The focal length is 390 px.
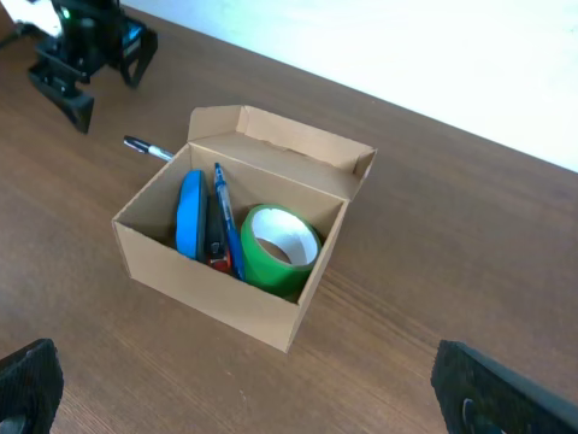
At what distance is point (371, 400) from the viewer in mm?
376

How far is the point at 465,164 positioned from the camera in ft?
2.061

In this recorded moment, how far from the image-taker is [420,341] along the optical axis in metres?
0.423

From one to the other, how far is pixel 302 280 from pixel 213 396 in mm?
138

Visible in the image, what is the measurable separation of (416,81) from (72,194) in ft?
1.871

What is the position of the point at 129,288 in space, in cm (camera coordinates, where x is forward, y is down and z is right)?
(41.7, 7.9, -17.7)

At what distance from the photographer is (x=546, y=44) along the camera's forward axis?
567 millimetres

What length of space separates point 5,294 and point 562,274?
64.8 cm

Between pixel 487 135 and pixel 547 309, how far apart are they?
0.321 meters

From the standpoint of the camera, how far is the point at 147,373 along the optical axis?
0.362 metres

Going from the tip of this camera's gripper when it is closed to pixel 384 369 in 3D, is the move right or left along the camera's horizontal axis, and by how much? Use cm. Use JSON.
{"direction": "right", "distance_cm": 10.3}

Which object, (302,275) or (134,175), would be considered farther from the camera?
(134,175)

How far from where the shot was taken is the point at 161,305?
0.410m

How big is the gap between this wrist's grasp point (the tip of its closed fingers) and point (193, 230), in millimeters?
294

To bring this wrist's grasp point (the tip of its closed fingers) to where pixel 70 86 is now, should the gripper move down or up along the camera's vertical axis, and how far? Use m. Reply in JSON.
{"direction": "up", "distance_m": 0.171}

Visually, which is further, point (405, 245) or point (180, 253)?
point (405, 245)

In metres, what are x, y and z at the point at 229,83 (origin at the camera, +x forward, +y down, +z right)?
(0.712, -0.245, -0.111)

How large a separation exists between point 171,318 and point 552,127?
2.022ft

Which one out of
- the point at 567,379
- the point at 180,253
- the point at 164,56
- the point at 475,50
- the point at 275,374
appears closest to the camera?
the point at 180,253

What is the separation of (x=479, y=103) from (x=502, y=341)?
0.390m

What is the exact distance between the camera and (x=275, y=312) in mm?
337

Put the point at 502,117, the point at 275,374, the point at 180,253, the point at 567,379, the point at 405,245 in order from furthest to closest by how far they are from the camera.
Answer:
the point at 502,117 > the point at 405,245 > the point at 567,379 > the point at 275,374 > the point at 180,253

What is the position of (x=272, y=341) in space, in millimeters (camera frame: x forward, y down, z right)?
(387, 123, -17)

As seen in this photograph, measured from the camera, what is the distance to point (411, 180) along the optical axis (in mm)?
591

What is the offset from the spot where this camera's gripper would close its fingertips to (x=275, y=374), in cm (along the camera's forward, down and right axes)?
(28.5, 11.8, -0.5)

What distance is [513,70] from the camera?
60.4 cm
